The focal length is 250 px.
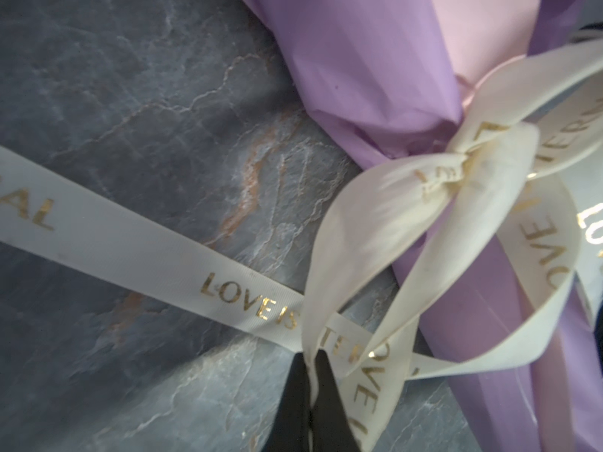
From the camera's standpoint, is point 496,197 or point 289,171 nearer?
point 496,197

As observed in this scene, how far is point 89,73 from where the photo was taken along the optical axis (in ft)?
0.290

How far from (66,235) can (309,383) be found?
96 mm

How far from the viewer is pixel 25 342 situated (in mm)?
89

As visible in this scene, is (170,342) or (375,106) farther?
(170,342)

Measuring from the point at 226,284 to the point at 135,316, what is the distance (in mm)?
36

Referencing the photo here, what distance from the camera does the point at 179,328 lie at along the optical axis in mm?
109

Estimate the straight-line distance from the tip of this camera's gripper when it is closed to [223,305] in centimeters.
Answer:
4.4

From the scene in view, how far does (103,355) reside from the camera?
0.324ft

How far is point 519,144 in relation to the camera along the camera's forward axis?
0.070 metres

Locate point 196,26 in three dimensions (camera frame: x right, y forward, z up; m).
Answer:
(-0.041, 0.100, 0.073)

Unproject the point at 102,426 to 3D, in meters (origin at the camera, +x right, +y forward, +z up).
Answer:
(-0.077, 0.101, -0.073)

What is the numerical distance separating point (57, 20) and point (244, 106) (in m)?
0.063

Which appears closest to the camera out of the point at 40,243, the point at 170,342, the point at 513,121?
the point at 513,121

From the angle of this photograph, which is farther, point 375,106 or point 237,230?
point 237,230

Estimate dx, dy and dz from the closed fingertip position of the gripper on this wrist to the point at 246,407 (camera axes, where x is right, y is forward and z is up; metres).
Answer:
(-0.027, 0.030, -0.033)

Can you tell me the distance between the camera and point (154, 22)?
0.094 meters

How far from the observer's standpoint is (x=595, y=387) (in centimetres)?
11.7

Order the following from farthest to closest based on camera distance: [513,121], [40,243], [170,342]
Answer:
[170,342] → [40,243] → [513,121]

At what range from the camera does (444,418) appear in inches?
7.54

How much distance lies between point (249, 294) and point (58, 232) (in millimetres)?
73

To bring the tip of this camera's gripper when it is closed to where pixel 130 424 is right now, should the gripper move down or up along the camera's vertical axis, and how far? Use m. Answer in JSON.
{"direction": "down", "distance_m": 0.025}

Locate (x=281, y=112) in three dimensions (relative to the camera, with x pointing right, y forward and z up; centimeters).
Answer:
(-0.9, 11.7, 4.9)

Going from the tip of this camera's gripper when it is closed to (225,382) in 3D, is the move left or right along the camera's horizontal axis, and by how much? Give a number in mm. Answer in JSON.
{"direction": "left", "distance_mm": 36}

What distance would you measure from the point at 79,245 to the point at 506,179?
0.454 ft

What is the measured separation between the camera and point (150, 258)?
10.2 cm
